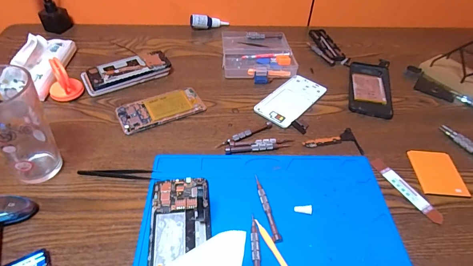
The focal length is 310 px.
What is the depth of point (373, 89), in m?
0.600
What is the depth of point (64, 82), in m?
0.512
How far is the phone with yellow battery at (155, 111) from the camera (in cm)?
53.4
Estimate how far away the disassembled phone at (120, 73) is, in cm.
59.9
